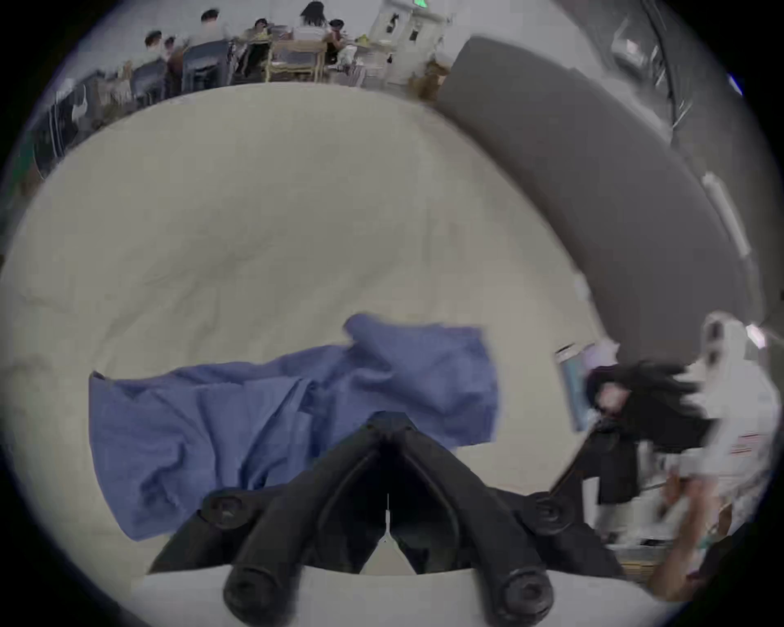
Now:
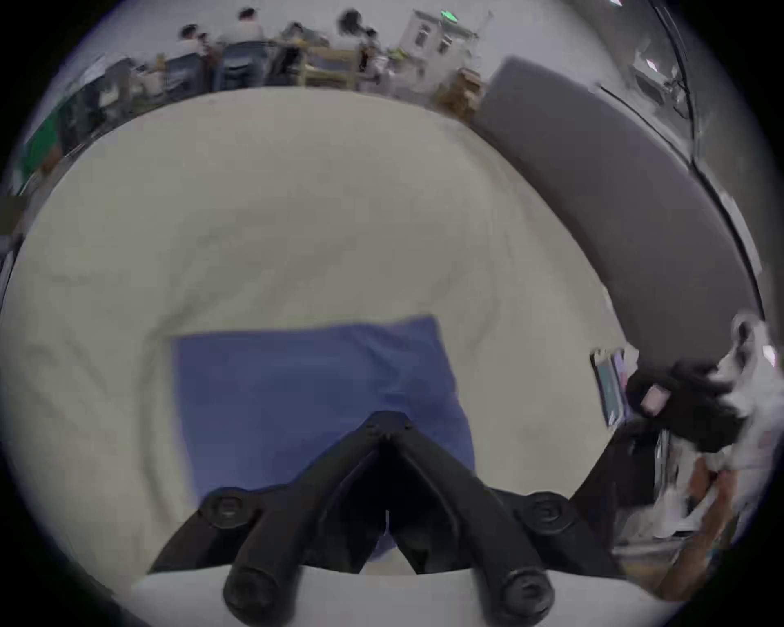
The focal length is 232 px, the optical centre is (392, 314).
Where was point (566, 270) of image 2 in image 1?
[534, 258]
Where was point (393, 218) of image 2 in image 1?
[319, 211]
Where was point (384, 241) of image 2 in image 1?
[303, 236]
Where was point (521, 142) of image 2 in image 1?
[492, 126]
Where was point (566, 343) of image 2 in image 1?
[528, 340]
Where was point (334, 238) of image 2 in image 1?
[250, 239]
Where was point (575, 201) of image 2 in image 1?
[548, 184]
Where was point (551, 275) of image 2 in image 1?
[514, 263]
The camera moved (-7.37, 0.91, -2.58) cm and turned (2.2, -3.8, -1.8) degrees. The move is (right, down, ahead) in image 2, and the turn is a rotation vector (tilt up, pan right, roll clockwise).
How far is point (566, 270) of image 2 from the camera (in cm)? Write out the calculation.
In image 1: (534, 258)
Lens distortion: too large to triangulate
Depth: about 45.6 cm
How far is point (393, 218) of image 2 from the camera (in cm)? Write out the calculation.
In image 1: (319, 211)
Lens distortion: too large to triangulate
Depth: about 31.4 cm
